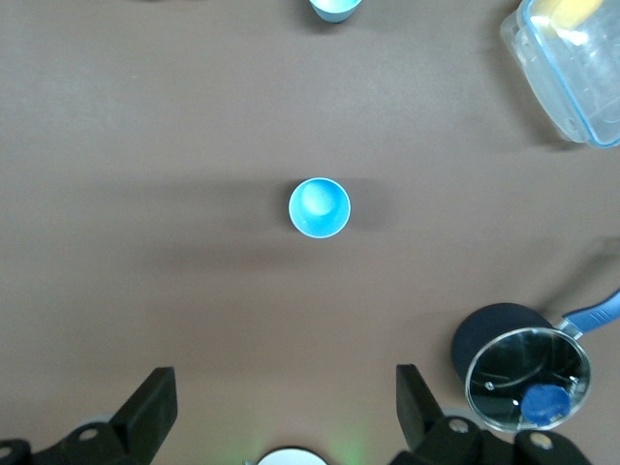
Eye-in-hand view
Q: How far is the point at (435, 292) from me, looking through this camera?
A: 577 mm
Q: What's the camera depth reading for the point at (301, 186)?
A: 505 mm
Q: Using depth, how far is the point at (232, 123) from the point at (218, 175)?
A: 77 mm
